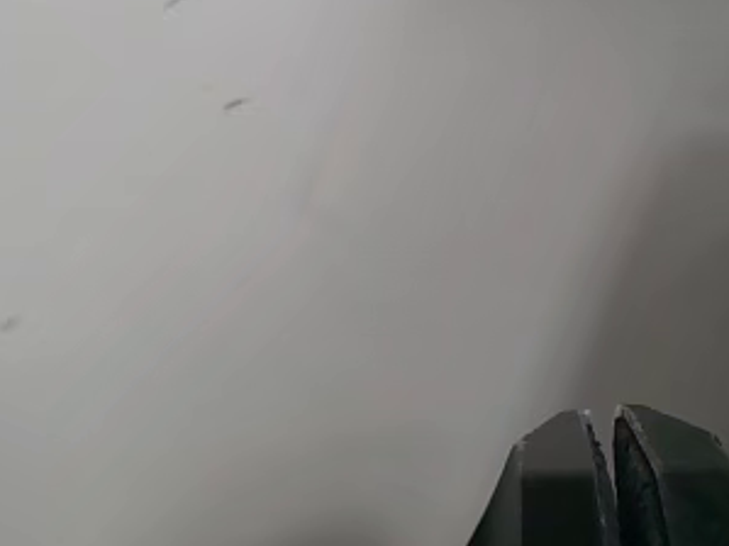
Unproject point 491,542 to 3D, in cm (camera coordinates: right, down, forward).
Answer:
(1.0, 2.1, 7.1)

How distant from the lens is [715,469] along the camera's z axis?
2.92 inches

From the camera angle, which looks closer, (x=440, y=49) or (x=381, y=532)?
(x=381, y=532)

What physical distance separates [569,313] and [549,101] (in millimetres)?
40

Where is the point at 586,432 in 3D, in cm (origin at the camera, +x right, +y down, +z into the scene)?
(2.0, 1.4, 8.4)

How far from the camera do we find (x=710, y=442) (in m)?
0.08

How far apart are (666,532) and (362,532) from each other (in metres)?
0.07

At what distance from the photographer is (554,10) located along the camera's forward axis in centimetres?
17.2

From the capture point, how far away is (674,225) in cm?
15.0

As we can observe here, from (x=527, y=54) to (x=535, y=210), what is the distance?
0.105 ft

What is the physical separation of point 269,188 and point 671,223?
0.210 ft

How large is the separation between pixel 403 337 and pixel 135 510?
4.4cm

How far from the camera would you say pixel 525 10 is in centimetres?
17.2

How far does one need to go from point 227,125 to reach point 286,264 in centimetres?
2.8

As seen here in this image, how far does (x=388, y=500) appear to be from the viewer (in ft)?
0.42

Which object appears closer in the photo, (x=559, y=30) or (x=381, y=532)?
(x=381, y=532)

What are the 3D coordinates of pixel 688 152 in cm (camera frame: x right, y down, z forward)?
(5.4, -2.0, 15.7)

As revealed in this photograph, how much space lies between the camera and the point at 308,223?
15.2cm

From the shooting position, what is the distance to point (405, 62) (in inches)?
6.58

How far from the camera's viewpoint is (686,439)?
0.08 metres
